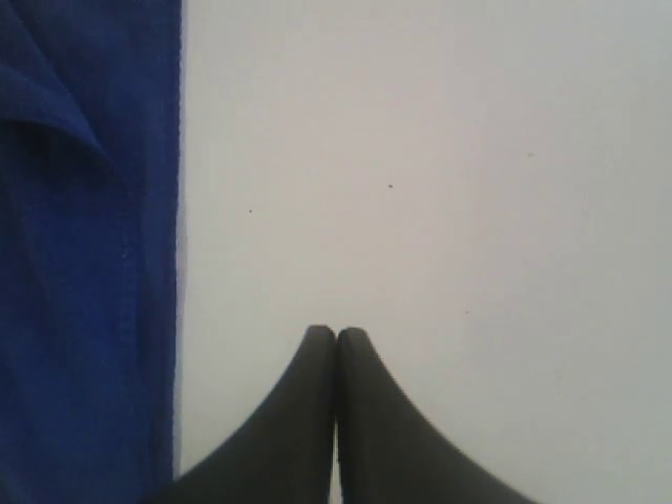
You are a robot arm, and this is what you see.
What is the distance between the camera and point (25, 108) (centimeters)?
It's roughly 18.1 cm from the lens.

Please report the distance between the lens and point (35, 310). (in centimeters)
The camera is 19.2 cm from point (35, 310).

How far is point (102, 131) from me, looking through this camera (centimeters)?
Somewhere near 19.1 cm.

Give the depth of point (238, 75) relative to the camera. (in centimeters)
Maybe 19.0 cm.

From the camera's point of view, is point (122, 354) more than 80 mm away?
Yes.

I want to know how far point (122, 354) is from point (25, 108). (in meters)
About 0.093 m apart.

